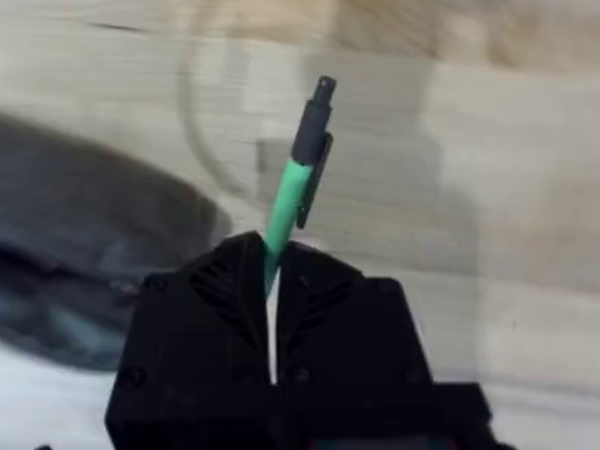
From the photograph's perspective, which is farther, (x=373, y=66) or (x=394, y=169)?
(x=394, y=169)

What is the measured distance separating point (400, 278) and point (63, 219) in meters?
0.223

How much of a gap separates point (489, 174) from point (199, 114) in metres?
0.188

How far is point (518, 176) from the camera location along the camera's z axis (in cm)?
30.0

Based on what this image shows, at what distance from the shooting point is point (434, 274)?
1.080ft

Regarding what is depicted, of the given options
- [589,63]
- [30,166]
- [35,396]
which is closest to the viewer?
[30,166]

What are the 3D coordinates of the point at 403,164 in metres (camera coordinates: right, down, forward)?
(0.065, -0.039, 0.297)

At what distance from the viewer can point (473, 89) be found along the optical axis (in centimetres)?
27.7

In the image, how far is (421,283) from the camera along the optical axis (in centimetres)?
33.2

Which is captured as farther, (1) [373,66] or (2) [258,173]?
(2) [258,173]

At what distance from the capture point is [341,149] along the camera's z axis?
0.293m

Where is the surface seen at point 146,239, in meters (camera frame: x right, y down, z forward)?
(-0.083, 0.008, 0.242)

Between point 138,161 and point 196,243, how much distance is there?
7.8 cm

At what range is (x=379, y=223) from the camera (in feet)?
1.030

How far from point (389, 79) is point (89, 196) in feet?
0.608

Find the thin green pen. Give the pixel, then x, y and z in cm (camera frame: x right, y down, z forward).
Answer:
(294,175), at (-0.2, -1.9, 18.0)

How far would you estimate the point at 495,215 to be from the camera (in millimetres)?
311

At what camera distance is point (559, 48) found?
0.879 ft
